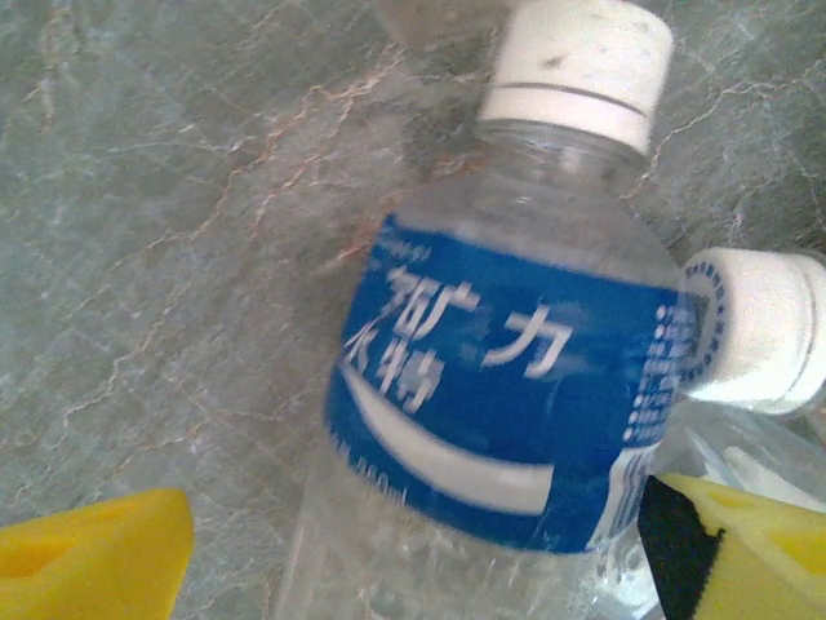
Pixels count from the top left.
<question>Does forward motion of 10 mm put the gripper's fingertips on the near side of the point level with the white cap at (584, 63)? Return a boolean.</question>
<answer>True</answer>
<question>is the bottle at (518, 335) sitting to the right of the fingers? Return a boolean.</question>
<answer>True</answer>
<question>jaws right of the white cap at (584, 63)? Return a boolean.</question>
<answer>False</answer>
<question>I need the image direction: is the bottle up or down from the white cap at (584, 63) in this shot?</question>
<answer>Down</answer>
